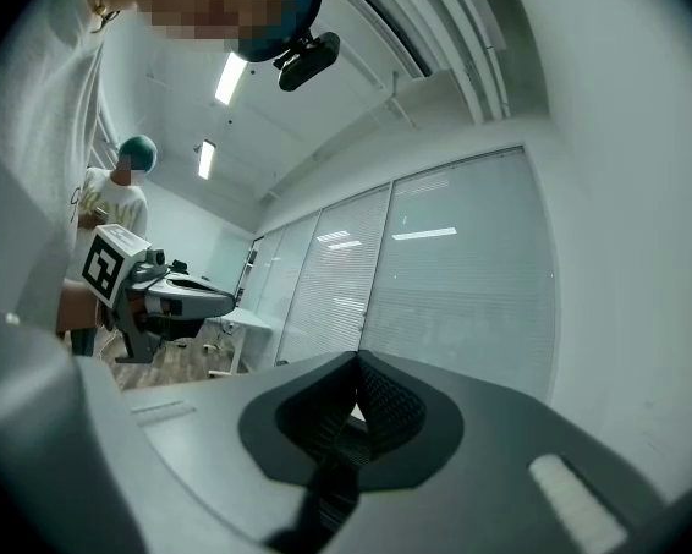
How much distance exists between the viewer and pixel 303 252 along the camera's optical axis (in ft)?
8.12

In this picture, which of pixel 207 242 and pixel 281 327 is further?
pixel 207 242

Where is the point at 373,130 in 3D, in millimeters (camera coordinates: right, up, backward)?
(382, 2211, -2288)

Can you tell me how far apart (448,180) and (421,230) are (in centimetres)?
49.3

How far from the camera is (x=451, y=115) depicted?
1350 mm

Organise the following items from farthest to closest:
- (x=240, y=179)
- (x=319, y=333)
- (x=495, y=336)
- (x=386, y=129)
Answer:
(x=240, y=179) > (x=386, y=129) > (x=319, y=333) > (x=495, y=336)

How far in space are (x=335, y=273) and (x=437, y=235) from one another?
103.1 cm

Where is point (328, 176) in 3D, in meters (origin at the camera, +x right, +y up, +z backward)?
(-0.309, 1.626, -2.764)

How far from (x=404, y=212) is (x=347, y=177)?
124.7 cm

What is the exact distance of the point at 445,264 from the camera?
109.2 cm

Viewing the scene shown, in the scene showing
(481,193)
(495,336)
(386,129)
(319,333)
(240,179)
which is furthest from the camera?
(240,179)

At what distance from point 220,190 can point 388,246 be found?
4827 millimetres

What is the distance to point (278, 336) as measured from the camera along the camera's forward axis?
2262 millimetres

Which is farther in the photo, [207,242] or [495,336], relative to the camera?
[207,242]

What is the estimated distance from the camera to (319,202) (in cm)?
262.1

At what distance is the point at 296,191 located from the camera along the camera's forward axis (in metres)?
3.58

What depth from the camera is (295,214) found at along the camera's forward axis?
3115 mm

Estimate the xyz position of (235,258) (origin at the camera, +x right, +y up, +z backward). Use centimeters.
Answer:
(-289.0, 44.3, -447.3)

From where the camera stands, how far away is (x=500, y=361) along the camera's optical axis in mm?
717

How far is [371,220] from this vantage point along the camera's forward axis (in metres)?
1.73

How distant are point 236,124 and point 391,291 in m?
3.64

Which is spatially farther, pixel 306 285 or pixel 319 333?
pixel 306 285

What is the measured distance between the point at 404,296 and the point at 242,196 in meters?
5.06
